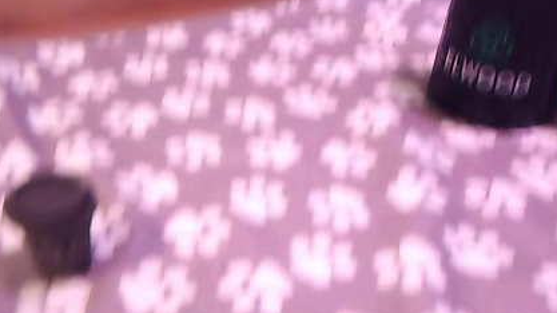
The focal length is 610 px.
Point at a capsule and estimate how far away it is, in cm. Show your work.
Location: (55, 222)
Edge pixels: (33, 176), (89, 269)
Size in the image = √((89 − 33)² + (269 − 176)²) = 109 px
Physical size ≈ 4.5 cm
Distance from the camera = focal length × physical size / size in the image = 610 × 4.5 / 109 = 25.2 cm
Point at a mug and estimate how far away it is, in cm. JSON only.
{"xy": [528, 26], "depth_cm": 32.3}
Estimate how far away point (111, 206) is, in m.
0.30
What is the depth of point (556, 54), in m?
0.33
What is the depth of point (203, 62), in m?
0.41
